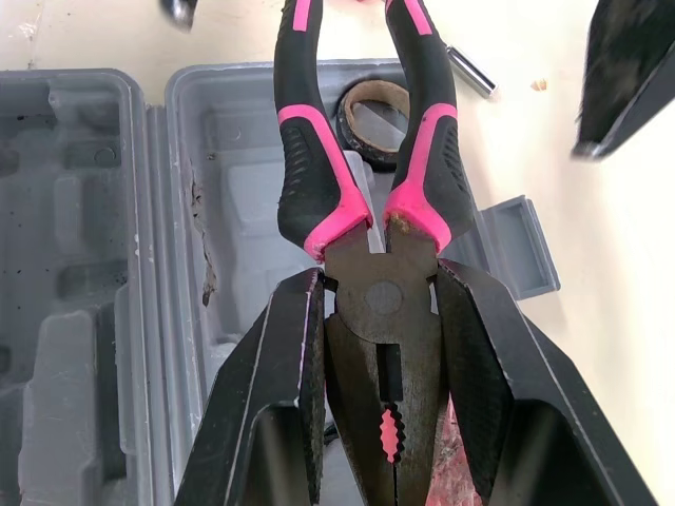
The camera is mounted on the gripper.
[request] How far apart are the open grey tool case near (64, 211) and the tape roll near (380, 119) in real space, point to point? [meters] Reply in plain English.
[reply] The straight-line distance between the open grey tool case near (64, 211) and the tape roll near (380, 119) is 0.141 m.
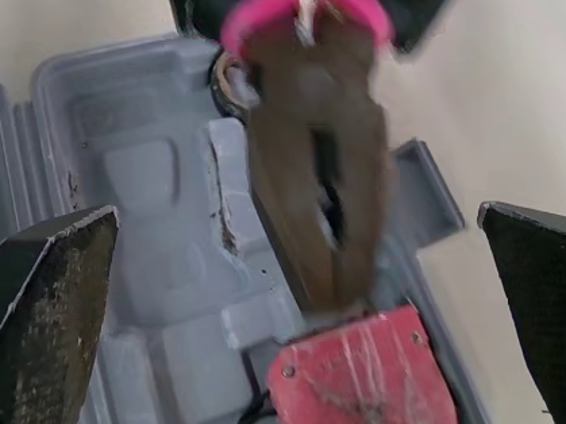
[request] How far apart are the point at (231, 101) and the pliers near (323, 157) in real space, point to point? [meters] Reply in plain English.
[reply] The straight-line distance between the point at (231, 101) and the pliers near (323, 157) is 0.127 m.
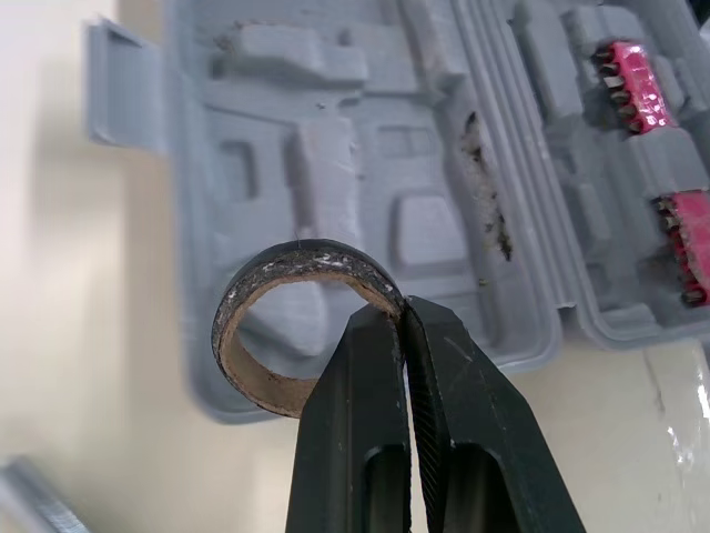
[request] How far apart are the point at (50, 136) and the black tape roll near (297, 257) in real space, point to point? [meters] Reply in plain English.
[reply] The straight-line distance between the point at (50, 136) and the black tape roll near (297, 257) is 0.127 m.
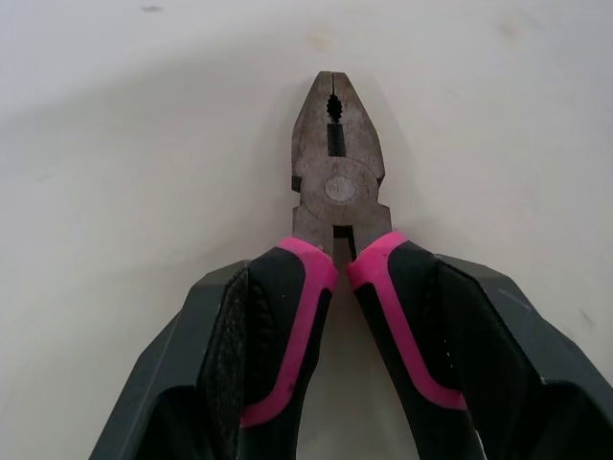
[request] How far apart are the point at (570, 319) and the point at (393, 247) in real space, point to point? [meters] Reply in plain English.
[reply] The straight-line distance between the point at (570, 319) and the point at (393, 247) is 0.062 m.
